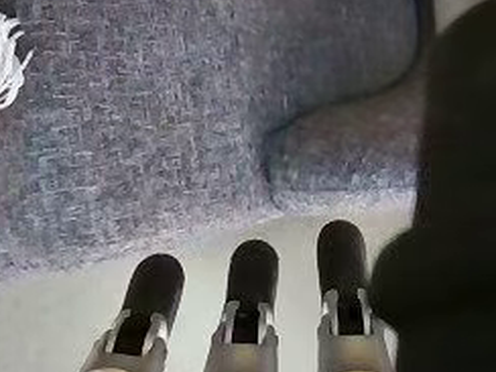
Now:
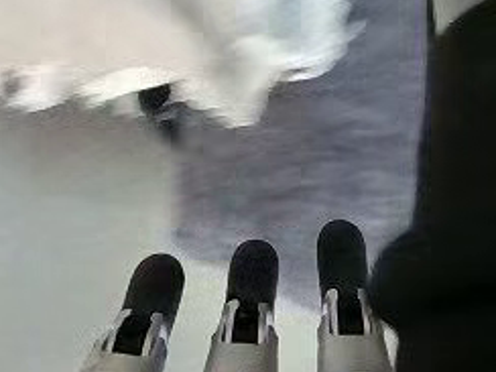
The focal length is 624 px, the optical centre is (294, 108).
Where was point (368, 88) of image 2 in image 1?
[58, 96]
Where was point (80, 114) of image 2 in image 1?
out of view
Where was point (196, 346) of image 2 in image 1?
out of view
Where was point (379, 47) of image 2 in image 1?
[52, 68]
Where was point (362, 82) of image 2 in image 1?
[52, 93]
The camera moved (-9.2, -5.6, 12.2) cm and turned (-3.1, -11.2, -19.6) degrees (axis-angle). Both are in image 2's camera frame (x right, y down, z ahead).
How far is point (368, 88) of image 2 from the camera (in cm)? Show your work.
In image 1: (58, 96)
Lens distortion: small
With the camera's turn undone = (58, 96) rotated by (3.1, 11.2, 19.6) degrees = (208, 9)
Disparity in x = 208 - 368 = -160 px
Pixels from centre = 208 - 294 = -86 px
Depth = (focal length * move right - pixels from centre * move ahead) / disparity = (624 * (-9.2) - (-86) * 12.2) / (-160) = (-5740.8 - (-1049.2)) / (-160) = -4691.6 / (-160) = 29.3 cm
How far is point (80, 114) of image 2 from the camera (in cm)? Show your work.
In image 1: out of view, so can't triangulate
Estimated depth: about 59.1 cm
